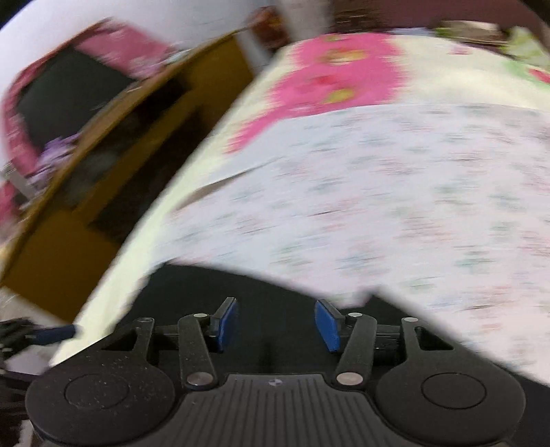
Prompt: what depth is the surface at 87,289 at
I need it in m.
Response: Approximately 0.648m

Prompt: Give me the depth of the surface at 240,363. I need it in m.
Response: Approximately 0.215m

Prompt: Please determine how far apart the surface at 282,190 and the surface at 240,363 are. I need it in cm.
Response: Approximately 24.1cm

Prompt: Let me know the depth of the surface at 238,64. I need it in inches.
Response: Approximately 34.1in

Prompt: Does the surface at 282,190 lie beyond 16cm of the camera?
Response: Yes

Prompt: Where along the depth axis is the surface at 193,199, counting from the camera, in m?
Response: Approximately 0.411m

